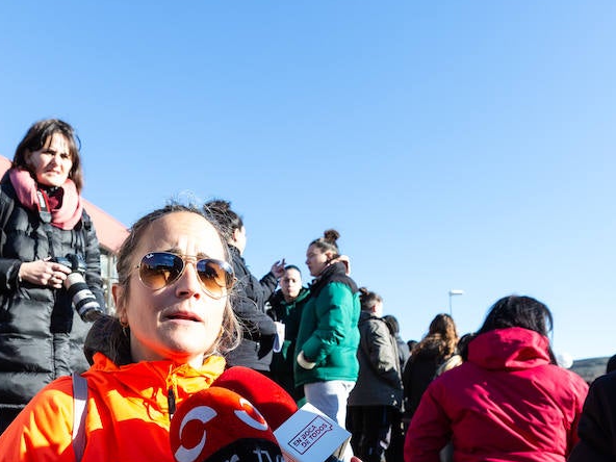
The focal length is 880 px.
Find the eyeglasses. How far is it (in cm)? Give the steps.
Location: (175, 266)
Endpoints: (138, 266), (232, 278)
Span in the image = √((232 − 138)² + (278 − 266)²) = 95 px
Real span ≈ 14.2 cm
Depth = focal length × real span / span in the image = 880 × 14.2 / 95 = 131.5 cm
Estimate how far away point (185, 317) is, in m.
1.309
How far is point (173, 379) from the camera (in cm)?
126.7
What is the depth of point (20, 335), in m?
1.956
